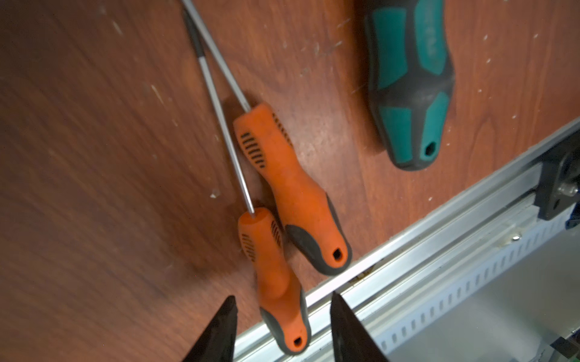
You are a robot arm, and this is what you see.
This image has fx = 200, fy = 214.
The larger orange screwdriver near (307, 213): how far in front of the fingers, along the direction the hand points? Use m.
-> 0.009 metres
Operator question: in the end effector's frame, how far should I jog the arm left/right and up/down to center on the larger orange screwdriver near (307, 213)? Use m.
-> right: 0.010 metres, up: 0.040 metres
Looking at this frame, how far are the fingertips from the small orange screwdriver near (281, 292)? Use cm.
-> 0.5 centimetres
